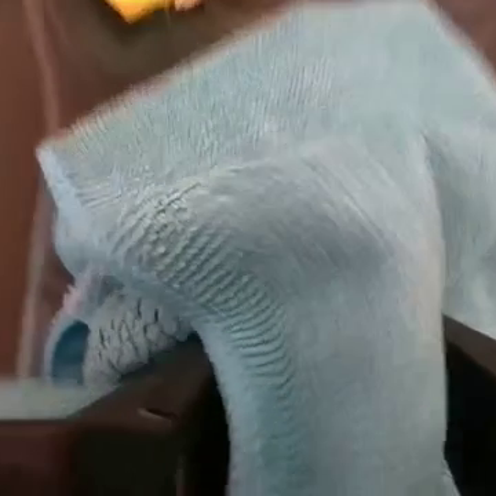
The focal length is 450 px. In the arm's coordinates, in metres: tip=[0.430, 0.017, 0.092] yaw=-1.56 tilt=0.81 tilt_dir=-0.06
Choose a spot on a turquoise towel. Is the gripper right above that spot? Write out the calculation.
Turquoise towel: pixel (301, 262)
Where the gripper would land: (331, 326)
Gap right in the picture ≈ -0.010 m
Gap up in the picture ≈ 0.001 m
Picture right, in the arm's axes = (cos(yaw), sin(yaw)) = (cos(-1.56), sin(-1.56)) = (0.011, -1.000)
Picture up, in the arm's axes = (-sin(yaw), cos(yaw)) = (1.000, 0.011)
Move = gap right · picture right + gap up · picture up = -0.010 · (0.011, -1.000) + 0.001 · (1.000, 0.011) = (0.001, 0.010) m
Goal = tip + move = (0.430, 0.017) + (0.001, 0.010) = (0.431, 0.027) m
Distance to move = √(0.001² + 0.010²) = 0.010 m
Lined up (within 0.02 m)? 0.010 < 0.02, so yes
